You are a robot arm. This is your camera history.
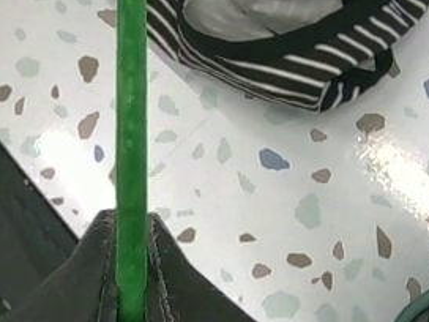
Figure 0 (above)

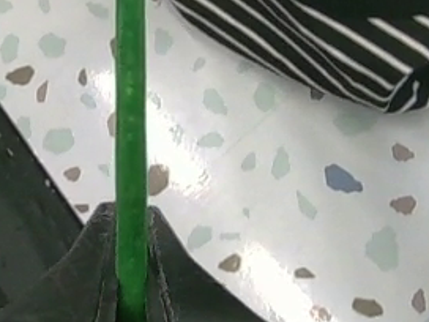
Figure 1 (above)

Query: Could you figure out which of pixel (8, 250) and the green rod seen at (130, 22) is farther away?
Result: pixel (8, 250)
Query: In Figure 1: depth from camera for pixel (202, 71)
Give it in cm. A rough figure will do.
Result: 34
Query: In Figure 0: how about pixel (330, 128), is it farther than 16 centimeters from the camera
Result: Yes.
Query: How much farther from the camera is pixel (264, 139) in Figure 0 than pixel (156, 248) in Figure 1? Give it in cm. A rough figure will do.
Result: 28
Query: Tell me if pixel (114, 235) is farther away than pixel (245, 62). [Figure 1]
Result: No.
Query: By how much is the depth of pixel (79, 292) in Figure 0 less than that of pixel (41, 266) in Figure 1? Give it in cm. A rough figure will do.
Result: 26
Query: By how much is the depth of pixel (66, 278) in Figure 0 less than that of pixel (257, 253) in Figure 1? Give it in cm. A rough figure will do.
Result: 23
